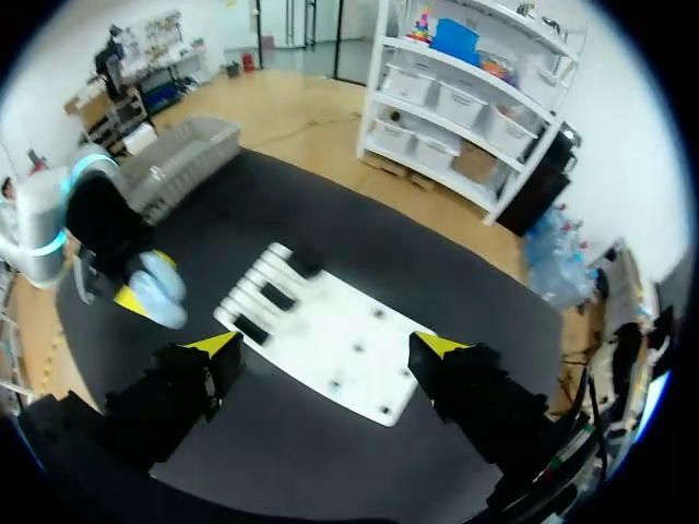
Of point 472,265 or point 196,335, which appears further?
point 472,265

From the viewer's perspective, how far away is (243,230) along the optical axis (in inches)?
15.31

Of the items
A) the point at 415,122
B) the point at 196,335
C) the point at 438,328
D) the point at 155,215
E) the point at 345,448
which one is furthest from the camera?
the point at 415,122

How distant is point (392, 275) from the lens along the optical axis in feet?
1.215

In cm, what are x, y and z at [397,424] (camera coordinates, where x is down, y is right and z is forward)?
(23.9, 8.7, 25.3)

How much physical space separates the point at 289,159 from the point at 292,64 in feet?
8.802

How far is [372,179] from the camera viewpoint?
5.219 feet

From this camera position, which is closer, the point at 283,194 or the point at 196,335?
the point at 196,335

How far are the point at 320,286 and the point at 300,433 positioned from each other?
8.70 inches

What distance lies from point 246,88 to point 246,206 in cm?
318.7

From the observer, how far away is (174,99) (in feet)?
7.259

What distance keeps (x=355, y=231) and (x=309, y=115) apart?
2168 mm

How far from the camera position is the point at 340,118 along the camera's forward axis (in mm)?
2044

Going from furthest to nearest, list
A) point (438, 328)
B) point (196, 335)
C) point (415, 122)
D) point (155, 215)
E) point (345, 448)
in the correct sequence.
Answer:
point (415, 122) → point (155, 215) → point (438, 328) → point (196, 335) → point (345, 448)

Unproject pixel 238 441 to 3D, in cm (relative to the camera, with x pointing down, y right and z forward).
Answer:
(25.9, -13.4, 22.0)

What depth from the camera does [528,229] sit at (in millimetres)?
1333

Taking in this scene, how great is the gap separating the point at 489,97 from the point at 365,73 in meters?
2.182

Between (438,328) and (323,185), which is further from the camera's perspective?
(323,185)

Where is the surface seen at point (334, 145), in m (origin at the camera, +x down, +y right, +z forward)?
(-0.911, -0.006, 1.781)

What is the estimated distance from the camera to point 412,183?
5.268 ft

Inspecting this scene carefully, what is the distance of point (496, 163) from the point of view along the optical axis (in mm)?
1243

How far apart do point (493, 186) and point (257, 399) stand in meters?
2.002

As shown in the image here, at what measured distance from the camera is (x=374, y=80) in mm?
1133
